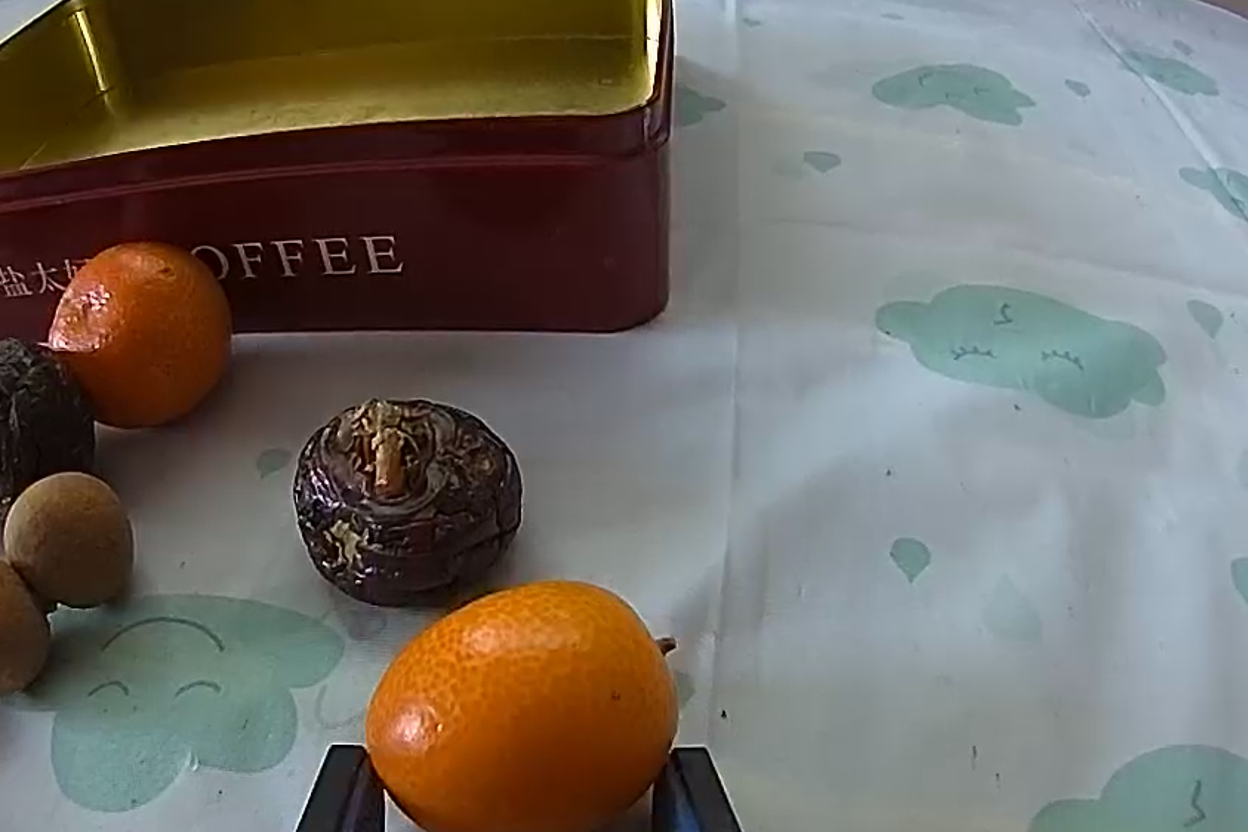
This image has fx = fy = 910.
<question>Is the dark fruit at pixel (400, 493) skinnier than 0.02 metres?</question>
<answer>No.</answer>
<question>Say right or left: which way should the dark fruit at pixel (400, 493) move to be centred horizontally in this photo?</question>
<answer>Right.</answer>
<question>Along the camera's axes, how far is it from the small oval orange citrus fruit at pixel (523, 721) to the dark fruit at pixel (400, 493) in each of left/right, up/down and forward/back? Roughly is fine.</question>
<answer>Left by 0.02 metres; up by 0.03 metres; forward by 0.04 metres.</answer>
